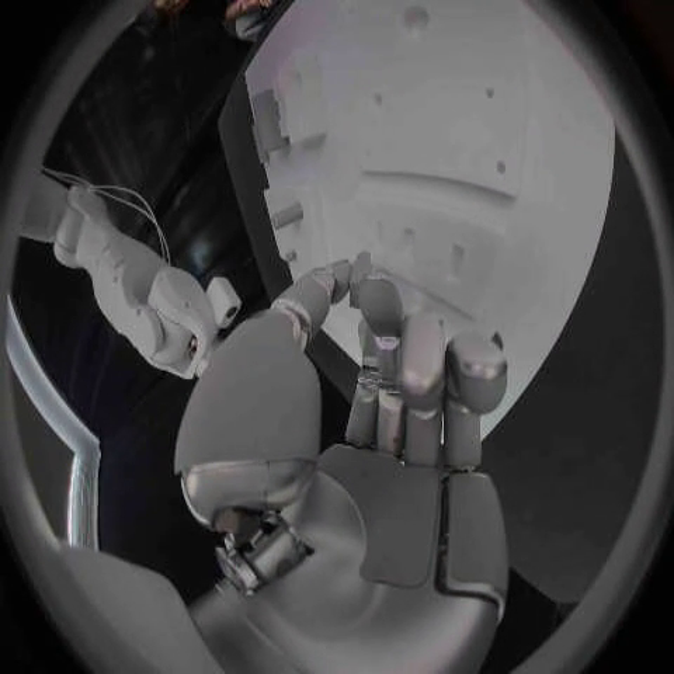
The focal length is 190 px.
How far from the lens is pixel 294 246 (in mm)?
266

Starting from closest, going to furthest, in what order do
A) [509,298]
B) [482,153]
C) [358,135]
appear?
[482,153], [509,298], [358,135]

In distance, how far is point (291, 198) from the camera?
214 mm

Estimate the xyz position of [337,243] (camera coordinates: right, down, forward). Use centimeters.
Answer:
(-0.3, -8.3, 20.0)

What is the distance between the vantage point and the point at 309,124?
133 mm

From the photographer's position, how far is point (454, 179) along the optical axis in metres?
0.082

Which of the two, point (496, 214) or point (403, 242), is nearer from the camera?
point (496, 214)

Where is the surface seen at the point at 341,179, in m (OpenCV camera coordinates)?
(0.001, -0.118, 0.154)

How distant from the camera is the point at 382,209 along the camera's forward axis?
0.133 meters

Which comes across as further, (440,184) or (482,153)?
(440,184)

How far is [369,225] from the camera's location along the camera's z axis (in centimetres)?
15.1

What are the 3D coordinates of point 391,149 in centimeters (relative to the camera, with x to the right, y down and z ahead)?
(3.4, -10.1, 10.2)

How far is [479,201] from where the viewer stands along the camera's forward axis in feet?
0.267

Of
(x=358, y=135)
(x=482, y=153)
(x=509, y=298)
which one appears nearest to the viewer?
(x=482, y=153)

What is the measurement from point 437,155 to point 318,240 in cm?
15.6

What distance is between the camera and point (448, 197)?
0.095m

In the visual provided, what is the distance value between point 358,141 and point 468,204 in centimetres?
9.1

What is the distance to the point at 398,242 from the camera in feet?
0.445

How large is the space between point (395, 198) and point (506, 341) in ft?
0.378

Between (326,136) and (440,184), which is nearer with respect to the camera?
(440,184)

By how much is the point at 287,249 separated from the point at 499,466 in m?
0.378

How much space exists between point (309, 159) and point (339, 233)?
7.6 cm
